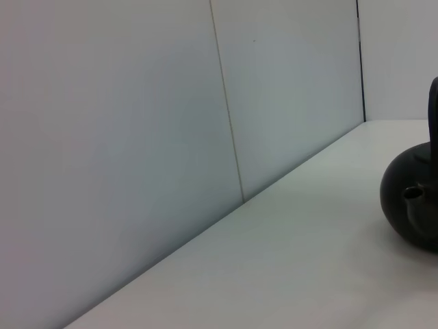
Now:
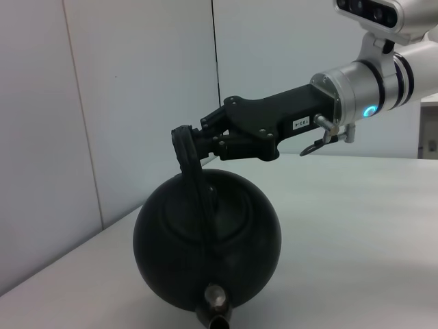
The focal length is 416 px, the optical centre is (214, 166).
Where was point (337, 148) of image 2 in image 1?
out of view
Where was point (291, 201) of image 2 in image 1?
out of view
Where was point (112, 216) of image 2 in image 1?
[253, 190]
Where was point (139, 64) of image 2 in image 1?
[278, 26]
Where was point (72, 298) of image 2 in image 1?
[224, 271]
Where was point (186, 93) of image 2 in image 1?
[325, 55]
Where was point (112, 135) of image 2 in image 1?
[251, 104]
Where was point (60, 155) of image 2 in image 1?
[203, 125]
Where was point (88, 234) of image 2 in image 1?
[230, 206]
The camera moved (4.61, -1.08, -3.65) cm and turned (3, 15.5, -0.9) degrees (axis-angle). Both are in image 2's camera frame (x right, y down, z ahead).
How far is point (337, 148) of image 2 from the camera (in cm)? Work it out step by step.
Match in image 1: out of view, so can't triangulate
Estimated depth: about 85.5 cm
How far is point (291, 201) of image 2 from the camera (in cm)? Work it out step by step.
Match in image 1: out of view, so can't triangulate
Estimated depth: about 64.3 cm
